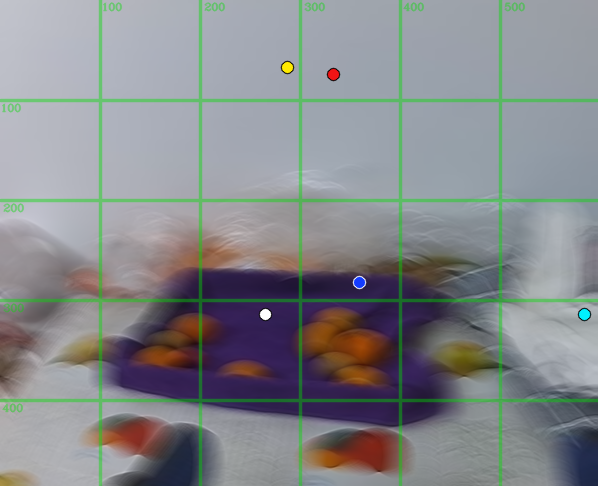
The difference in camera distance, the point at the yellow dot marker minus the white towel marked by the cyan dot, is 245 mm.
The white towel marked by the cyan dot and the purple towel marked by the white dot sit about 388 mm from each other.
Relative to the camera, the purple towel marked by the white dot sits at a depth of 573 mm.
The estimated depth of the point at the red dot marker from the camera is 596 mm.
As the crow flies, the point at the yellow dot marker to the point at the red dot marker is 67 mm.
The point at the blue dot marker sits 570 mm from the camera.
